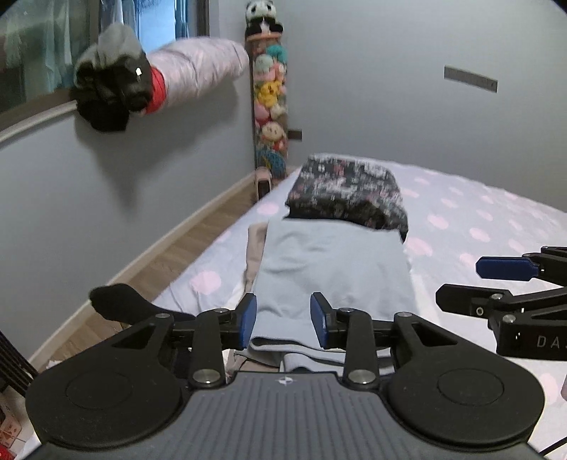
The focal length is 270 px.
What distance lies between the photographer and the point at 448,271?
532 millimetres

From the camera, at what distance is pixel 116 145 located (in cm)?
98.8

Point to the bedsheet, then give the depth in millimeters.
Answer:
[478, 226], 687 millimeters

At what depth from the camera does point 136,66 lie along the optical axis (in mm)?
702

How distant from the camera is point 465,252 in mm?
587

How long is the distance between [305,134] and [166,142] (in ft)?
3.747

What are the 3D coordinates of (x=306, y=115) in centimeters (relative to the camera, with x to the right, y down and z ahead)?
(17.2, -93.0, 191.4)

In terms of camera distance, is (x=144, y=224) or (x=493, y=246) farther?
(x=144, y=224)

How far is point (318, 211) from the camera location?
1.607ft

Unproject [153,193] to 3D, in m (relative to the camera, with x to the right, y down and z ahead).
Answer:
(-0.710, -0.219, 1.283)

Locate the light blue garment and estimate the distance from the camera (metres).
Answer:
(330, 269), 0.291 metres

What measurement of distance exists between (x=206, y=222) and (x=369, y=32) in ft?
5.780

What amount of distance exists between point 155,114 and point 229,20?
0.956 metres

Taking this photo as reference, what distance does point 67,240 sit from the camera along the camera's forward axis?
2.806 feet

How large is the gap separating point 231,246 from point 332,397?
60.6 centimetres

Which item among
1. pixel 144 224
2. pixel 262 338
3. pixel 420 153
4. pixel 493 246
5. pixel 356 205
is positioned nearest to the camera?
pixel 262 338

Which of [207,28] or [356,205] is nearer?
[356,205]

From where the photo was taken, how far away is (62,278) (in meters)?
0.856

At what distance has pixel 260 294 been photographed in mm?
265
